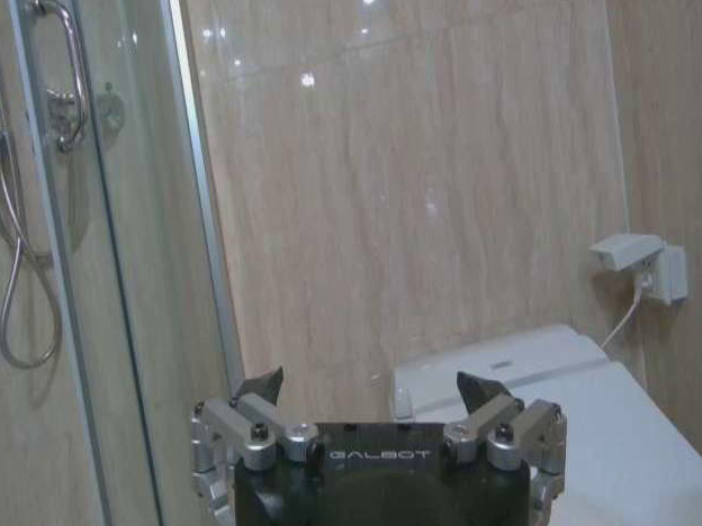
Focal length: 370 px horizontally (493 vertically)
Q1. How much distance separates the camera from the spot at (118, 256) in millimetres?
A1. 631

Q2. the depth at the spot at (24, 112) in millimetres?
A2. 972

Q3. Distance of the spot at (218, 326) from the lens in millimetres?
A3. 945

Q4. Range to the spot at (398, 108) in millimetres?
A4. 963

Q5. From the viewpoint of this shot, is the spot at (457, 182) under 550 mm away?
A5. No

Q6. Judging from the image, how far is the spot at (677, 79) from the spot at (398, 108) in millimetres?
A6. 619

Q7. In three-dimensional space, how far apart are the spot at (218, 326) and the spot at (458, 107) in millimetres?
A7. 759

